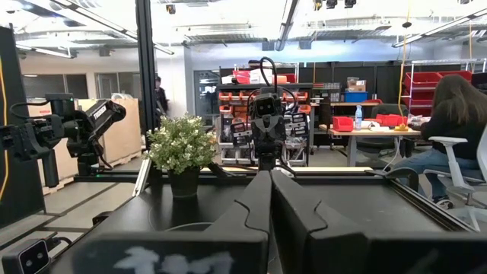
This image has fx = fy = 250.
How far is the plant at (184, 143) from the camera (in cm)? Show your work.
Real span: about 15.8 cm
Edges: (150, 148), (215, 139)
Span in the image = sqrt((215 - 150)^2 + (148 - 139)^2) = 66 px
Depth = focal length * real span / span in the image = 250 * 15.8 / 66 = 59.8 cm
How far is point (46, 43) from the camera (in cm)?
447.5
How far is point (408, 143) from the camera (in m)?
2.639
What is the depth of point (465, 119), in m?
1.576
